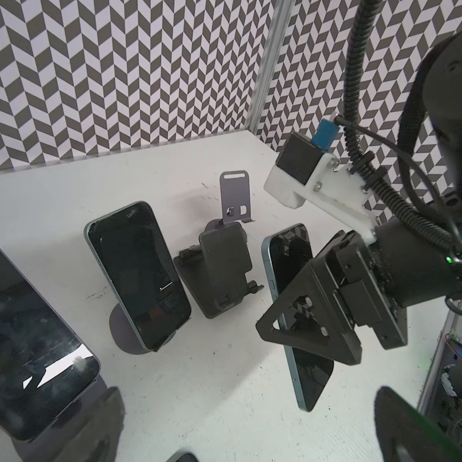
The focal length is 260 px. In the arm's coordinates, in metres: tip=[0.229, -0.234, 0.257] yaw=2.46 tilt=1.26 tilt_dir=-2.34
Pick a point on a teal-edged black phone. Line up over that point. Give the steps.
Teal-edged black phone: pixel (288, 256)
Where the gripper would land: below the image
Gap right in the image ≈ 0.052 m
Gap up in the image ≈ 0.120 m
Image right, in the arm's axes = (cos(yaw), sin(yaw)) = (cos(2.46), sin(2.46)) = (-0.777, 0.630)
Image up, in the arm's axes = (-sin(yaw), cos(yaw)) = (-0.630, -0.777)
Move = gap right × image right + gap up × image up = 0.052 × (-0.777, 0.630) + 0.120 × (-0.630, -0.777) = (-0.116, -0.060) m
New position = tip + move = (0.229, -0.234) + (-0.116, -0.060) = (0.113, -0.294) m
Length of the move = √((-0.116)² + (-0.060)²) = 0.131 m
Lined up before moving (within 0.02 m)? 0.131 ≥ 0.02, so no
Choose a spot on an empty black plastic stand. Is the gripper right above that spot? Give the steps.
Empty black plastic stand: pixel (218, 272)
Where the gripper would land: below the image
Gap right in the image ≈ 0.015 m
Gap up in the image ≈ 0.195 m
Image right, in the arm's axes = (cos(yaw), sin(yaw)) = (cos(2.46), sin(2.46)) = (-0.777, 0.630)
Image up, in the arm's axes = (-sin(yaw), cos(yaw)) = (-0.630, -0.777)
Move = gap right × image right + gap up × image up = 0.015 × (-0.777, 0.630) + 0.195 × (-0.630, -0.777) = (-0.135, -0.142) m
New position = tip + move = (0.229, -0.234) + (-0.135, -0.142) = (0.094, -0.376) m
Length of the move = √((-0.135)² + (-0.142)²) = 0.196 m
Lined up (within 0.02 m)? 0.196 ≥ 0.02, so no
